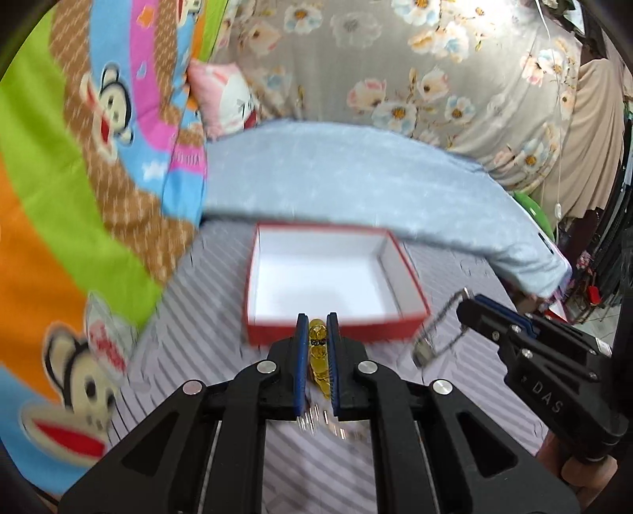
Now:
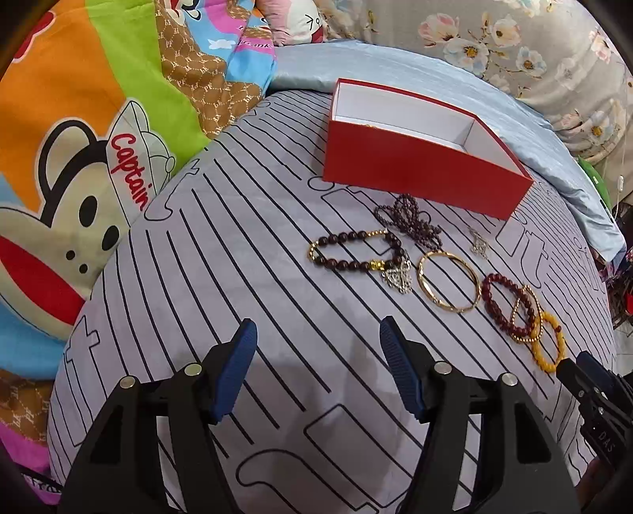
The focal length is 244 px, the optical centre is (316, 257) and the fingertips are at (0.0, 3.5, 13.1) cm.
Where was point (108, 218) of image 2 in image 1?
[104, 386]
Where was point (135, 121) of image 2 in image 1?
[100, 308]
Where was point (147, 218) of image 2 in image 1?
[130, 380]
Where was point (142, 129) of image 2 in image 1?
[106, 312]
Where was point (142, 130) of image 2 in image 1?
[106, 313]
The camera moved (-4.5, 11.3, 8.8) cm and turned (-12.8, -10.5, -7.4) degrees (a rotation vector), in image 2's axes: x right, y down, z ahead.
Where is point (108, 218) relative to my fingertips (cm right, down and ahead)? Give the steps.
Same point in image 1: (104, 386)
Lens distortion: too large to triangulate
Depth ≈ 15.9 cm
Right of the camera ≈ -18.8 cm
Down from the camera ≈ -3.6 cm
From the fingertips = (right, down, depth) - fingertips = (-18.8, -3.6, 15.9) - (0.0, 3.5, 13.1) = (-18.8, -7.1, 2.8) cm
Would the fingertips close on that exact spot? no
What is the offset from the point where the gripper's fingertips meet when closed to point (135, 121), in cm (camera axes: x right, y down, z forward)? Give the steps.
Same point in image 1: (100, 308)
Lens distortion: too large to triangulate
Depth ≈ 15.7 cm
Right of the camera ≈ -17.3 cm
Down from the camera ≈ -12.9 cm
From the fingertips = (right, down, depth) - fingertips = (-17.3, -12.9, 15.7) - (0.0, 3.5, 13.1) = (-17.3, -16.4, 2.6) cm
Would the fingertips close on that exact spot? no
